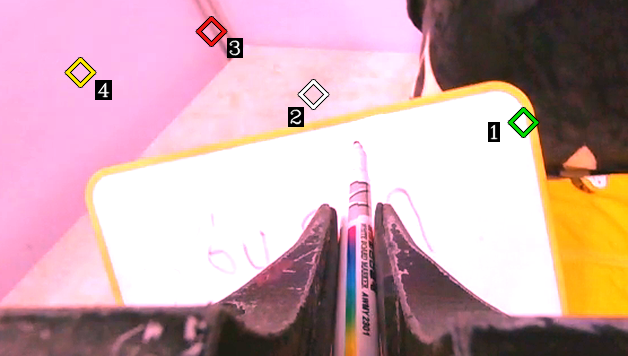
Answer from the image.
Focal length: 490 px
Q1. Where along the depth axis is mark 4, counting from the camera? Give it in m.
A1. 0.83

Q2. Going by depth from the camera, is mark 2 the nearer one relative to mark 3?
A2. yes

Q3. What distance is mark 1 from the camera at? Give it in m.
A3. 0.31

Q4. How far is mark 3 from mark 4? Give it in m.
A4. 0.28

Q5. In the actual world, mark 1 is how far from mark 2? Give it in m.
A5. 0.54

